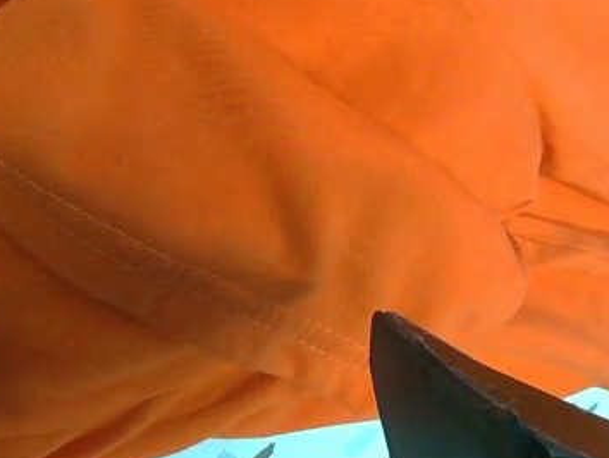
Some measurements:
axial distance tip to the orange cloth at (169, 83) (cm):
3.0
